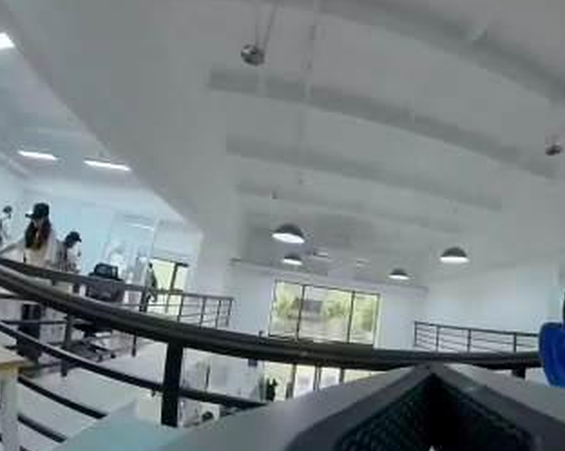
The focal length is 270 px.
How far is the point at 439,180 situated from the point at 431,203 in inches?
27.79

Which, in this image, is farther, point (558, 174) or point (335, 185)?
point (335, 185)

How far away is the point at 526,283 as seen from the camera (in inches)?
140.19

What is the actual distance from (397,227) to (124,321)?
19.789 ft

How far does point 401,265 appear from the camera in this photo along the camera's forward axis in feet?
21.475

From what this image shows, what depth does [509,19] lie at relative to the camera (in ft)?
4.838

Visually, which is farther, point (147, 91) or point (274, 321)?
point (274, 321)

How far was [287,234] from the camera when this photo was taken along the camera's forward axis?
454.7cm

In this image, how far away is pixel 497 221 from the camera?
456.2cm

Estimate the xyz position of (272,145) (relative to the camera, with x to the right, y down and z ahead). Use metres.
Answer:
(-0.210, -1.427, 4.879)

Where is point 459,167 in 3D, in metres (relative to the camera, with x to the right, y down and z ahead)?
(2.932, -1.038, 3.851)

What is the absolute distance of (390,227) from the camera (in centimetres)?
607.5

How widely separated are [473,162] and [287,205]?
163.04 inches

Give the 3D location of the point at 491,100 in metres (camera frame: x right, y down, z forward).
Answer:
(2.454, -1.614, 2.469)

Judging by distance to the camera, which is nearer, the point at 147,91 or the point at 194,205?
the point at 147,91

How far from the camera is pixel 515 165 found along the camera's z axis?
3.112 m

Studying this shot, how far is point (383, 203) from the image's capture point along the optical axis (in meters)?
5.483

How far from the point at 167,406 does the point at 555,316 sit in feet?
17.056

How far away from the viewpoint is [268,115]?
4.076 meters

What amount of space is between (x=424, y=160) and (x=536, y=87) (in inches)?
87.82

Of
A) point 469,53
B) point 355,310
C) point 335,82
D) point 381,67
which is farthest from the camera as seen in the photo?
point 355,310

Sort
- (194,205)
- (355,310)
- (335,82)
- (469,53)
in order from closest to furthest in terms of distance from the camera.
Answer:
(469,53), (335,82), (194,205), (355,310)

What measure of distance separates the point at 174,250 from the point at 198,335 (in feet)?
16.269
